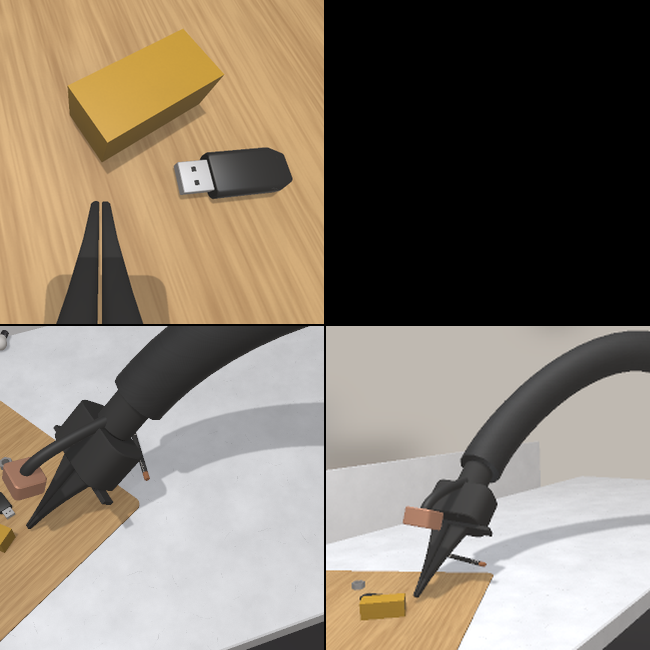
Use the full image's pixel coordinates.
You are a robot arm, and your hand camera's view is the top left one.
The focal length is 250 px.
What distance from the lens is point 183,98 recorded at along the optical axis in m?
0.092

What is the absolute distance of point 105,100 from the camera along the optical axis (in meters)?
0.083

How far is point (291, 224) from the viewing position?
11.3 centimetres

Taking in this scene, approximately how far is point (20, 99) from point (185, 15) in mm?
94

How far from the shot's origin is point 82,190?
3.58 inches

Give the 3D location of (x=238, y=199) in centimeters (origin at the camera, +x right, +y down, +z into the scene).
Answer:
(2.8, 1.5, 11.0)

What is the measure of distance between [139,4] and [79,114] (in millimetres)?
78

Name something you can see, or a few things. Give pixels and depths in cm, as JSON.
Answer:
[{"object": "USB stick", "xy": [234, 173], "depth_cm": 10.4}, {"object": "block", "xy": [141, 93], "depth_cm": 8.8}]

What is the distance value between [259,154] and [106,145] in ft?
0.201

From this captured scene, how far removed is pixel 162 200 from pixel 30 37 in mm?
93

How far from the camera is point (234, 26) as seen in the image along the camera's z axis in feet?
0.464

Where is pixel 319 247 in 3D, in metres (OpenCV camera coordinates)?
(0.057, 0.033, 0.114)

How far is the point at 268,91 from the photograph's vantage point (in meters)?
0.133

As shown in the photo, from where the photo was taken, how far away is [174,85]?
93 millimetres

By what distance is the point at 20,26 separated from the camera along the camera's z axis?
104 mm
